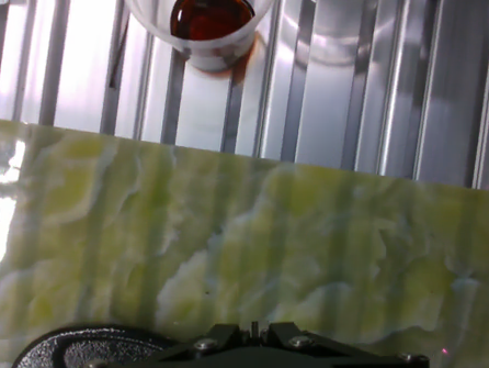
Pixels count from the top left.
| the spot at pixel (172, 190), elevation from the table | 0 cm. |
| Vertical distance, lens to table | 31 cm. |
